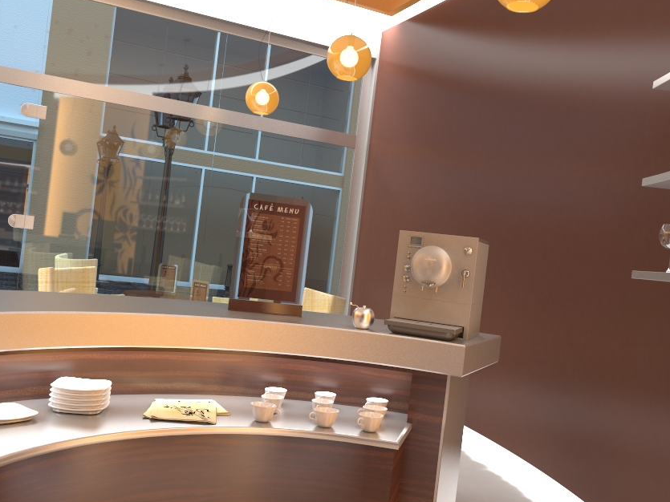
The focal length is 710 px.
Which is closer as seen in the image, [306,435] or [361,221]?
[306,435]

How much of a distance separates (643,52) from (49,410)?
3490 millimetres

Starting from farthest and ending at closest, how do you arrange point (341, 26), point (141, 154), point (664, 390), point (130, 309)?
point (341, 26), point (141, 154), point (664, 390), point (130, 309)

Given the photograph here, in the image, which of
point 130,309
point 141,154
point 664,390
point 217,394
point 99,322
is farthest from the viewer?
point 141,154

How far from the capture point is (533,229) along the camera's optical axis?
4.94 m

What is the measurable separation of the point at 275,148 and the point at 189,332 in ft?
17.8

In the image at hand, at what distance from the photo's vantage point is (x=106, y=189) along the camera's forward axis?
676 cm

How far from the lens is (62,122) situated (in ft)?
21.6

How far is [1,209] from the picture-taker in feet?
21.0

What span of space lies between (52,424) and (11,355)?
11.5 inches

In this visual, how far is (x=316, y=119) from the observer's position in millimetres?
7610

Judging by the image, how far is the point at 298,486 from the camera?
2062 millimetres

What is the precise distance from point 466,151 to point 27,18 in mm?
4063

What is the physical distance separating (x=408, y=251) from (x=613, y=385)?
6.58 feet

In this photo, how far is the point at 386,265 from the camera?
714cm

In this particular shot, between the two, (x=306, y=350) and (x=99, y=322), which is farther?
(x=306, y=350)

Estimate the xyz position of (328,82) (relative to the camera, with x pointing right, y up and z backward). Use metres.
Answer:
(-0.07, 1.80, -7.65)

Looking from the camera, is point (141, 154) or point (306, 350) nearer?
point (306, 350)

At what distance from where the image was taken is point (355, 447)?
2057mm

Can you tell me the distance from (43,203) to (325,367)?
493 centimetres

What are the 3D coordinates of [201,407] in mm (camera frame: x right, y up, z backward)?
(-400, -469, -2136)

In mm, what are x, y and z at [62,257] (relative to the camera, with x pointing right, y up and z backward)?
(-2514, -63, -6633)

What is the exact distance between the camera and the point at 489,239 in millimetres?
5518
